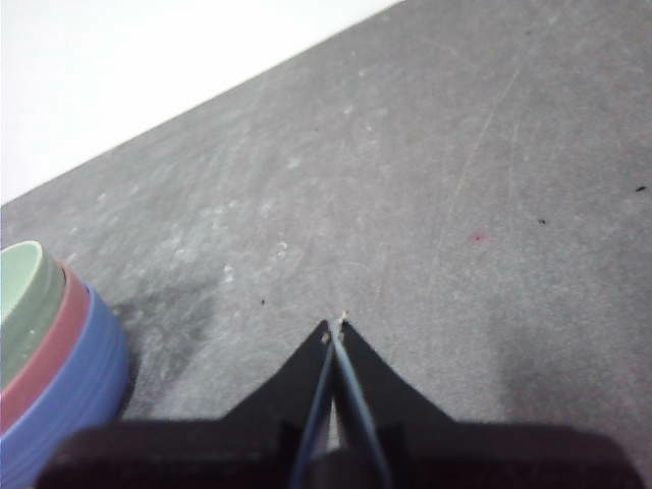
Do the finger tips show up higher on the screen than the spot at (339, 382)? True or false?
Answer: true
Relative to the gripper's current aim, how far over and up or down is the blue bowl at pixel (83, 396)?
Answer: left 15.1 cm / down 11.4 cm
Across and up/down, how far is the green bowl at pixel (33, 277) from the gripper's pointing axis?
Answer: left 17.2 cm / down 4.2 cm
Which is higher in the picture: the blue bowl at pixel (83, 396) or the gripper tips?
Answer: the gripper tips
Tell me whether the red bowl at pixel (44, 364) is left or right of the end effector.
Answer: left
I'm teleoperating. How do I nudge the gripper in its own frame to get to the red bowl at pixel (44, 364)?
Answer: left 16.2 cm / down 8.4 cm / forward 10.1 cm
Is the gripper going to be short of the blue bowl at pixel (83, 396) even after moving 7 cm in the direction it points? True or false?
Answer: true
